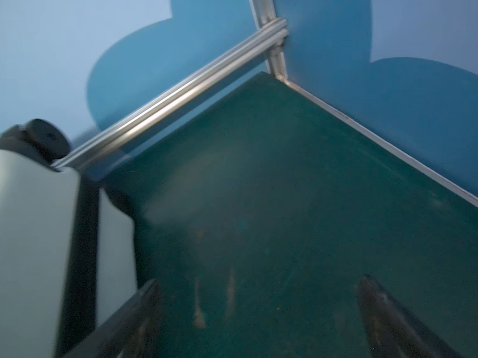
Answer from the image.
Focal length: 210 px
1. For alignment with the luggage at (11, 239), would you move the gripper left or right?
left
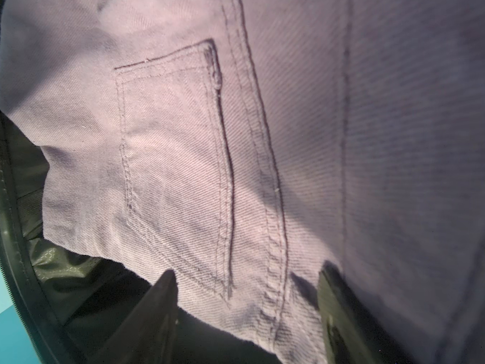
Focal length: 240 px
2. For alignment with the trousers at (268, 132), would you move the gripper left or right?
right
